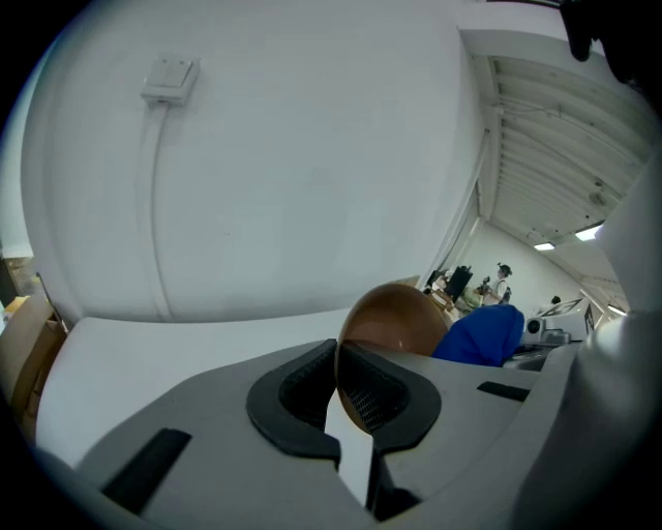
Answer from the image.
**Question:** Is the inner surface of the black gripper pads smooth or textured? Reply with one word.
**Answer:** Textured

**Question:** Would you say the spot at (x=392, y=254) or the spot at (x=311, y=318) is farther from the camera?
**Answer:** The spot at (x=392, y=254).

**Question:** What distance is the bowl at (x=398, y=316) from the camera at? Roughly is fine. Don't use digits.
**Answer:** Six inches.

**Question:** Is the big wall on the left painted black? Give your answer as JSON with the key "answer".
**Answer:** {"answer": "no"}

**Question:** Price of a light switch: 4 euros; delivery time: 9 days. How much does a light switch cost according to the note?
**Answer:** A light switch costs 4 euros.

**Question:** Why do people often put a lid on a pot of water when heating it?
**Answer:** So it boils faster.

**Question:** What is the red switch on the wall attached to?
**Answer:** The switch is white, not red.

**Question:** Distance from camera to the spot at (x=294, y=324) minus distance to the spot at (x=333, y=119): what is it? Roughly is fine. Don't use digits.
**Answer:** Five inches.

